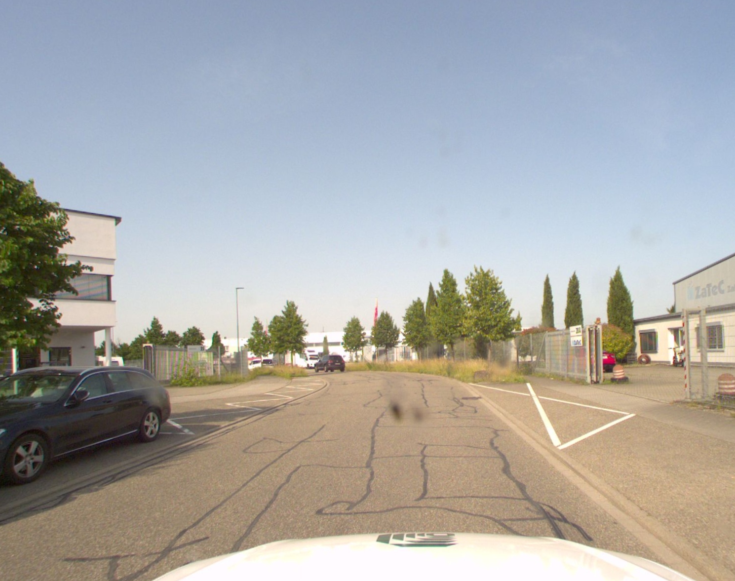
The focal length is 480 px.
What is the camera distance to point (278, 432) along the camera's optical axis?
971 cm

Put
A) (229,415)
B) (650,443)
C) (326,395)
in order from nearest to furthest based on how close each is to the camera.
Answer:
(650,443), (229,415), (326,395)

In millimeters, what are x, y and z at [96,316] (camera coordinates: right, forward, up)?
(-15780, 29847, -1657)

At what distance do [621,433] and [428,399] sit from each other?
26.1ft

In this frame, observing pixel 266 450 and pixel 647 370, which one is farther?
pixel 647 370

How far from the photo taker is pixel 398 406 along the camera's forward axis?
43.2 ft

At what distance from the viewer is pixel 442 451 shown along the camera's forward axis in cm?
701

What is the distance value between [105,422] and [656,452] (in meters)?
8.40

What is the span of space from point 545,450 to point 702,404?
5.29 meters

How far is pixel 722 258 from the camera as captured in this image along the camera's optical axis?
4020 centimetres

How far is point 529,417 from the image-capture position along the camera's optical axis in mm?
9935

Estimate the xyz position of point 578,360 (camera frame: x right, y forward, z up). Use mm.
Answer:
(8328, 17971, -2712)

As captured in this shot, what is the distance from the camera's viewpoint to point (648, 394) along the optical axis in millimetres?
12250

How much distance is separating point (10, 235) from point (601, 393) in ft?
48.3

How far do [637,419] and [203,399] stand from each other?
14656 mm

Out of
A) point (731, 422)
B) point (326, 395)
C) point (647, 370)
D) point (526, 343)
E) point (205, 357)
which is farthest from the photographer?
point (205, 357)

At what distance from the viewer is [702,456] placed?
18.0 ft

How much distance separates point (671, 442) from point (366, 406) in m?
8.13

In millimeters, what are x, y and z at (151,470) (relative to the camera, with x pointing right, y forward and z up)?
(-3056, 6889, -2565)

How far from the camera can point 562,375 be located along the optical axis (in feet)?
62.5

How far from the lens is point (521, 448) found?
7024 millimetres

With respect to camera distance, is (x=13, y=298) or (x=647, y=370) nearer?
(x=13, y=298)
